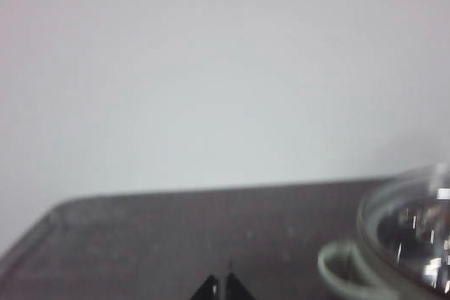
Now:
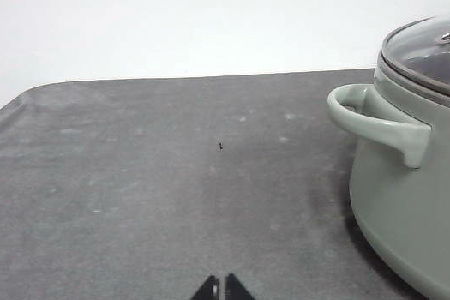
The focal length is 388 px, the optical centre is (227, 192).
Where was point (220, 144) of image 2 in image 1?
[230, 262]
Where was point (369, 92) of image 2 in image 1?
[351, 252]
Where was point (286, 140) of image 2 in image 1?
[289, 257]
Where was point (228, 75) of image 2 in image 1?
[235, 187]
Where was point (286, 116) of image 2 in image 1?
[288, 231]
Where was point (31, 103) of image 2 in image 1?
[59, 220]
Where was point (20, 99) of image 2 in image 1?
[49, 217]
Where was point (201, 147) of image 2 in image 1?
[213, 266]
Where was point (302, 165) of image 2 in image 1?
[303, 286]
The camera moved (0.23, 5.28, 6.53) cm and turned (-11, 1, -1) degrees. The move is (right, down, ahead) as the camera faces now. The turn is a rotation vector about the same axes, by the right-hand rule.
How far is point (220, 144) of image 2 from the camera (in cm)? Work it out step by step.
In image 1: (230, 262)
Lens distortion: small
Without the rotation = (230, 262) rotated by (11, -1, 1) degrees = (223, 187)
Shift in y = 187 − 144 = 43 px
Pixels from centre = 187 − 192 = -5 px
Depth = (focal length × move down − pixels from centre × move ahead) ÷ shift = (388 × 5.28 − (-5) × 6.53) ÷ 43 = (2048.64 − (-32.65)) ÷ 43 = 2081.29 ÷ 43 = 48.4 cm
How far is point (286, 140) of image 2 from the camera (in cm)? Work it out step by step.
In image 1: (289, 257)
Lens distortion: small
Without the rotation = (289, 257) rotated by (11, -1, 1) degrees = (281, 183)
Shift in y = 183 − 140 = 43 px
Pixels from centre = 183 − 192 = -9 px
Depth = (focal length × move down − pixels from centre × move ahead) ÷ shift = (388 × 5.28 − (-9) × 6.53) ÷ 43 = (2048.64 − (-58.77)) ÷ 43 = 2107.41 ÷ 43 = 49.0 cm
